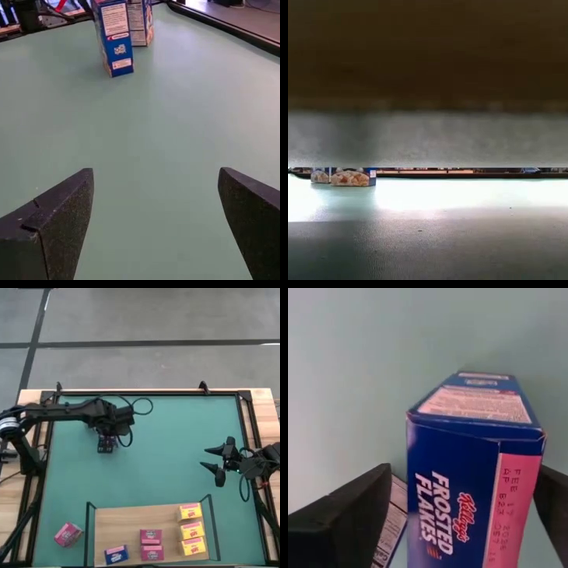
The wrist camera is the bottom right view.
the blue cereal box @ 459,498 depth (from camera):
7.9 cm
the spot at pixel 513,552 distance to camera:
8.3 cm
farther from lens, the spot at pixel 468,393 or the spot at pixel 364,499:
the spot at pixel 468,393
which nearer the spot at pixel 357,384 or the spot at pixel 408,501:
the spot at pixel 408,501
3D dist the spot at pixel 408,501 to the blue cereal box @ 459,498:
1.9 cm
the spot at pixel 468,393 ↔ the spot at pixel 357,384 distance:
12.5 cm
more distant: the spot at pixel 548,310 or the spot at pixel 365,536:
the spot at pixel 548,310
